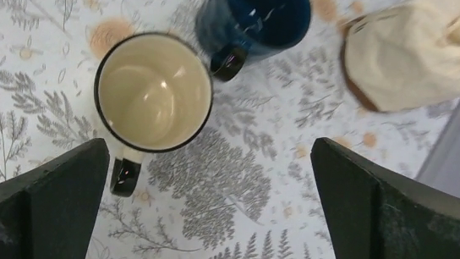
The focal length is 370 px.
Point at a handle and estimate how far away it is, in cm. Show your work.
Pixel: (127, 164)
Endpoints: (121, 195), (130, 149)
Apparent span = √((130 - 121)² + (195 - 149)²) = 47 px
Real span ≈ 3.4 cm
Distance from the camera = focal length × real span / apparent span = 370 × 3.4 / 47 = 26.8 cm
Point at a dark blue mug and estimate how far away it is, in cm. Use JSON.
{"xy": [254, 13], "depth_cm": 39.2}
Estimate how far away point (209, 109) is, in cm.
28.1
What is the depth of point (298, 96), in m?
0.421
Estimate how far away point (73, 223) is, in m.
0.113
